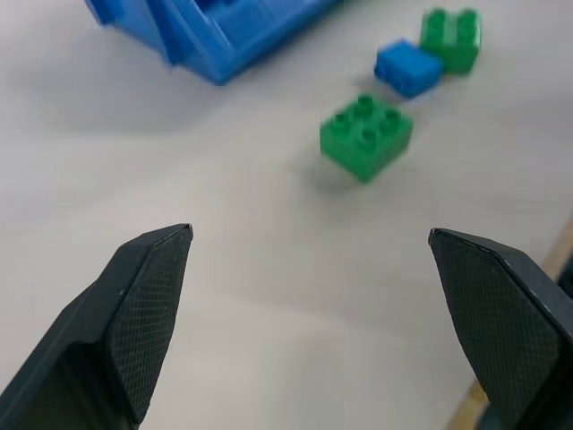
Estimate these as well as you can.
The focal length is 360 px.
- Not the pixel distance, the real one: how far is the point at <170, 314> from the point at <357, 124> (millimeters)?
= 123
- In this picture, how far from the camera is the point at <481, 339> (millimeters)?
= 77
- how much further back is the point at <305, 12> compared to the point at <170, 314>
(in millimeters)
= 119
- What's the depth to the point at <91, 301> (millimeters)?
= 63
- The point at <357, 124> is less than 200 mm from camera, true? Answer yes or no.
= Yes
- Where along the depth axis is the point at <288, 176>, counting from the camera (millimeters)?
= 177
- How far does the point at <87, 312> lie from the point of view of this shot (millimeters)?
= 61
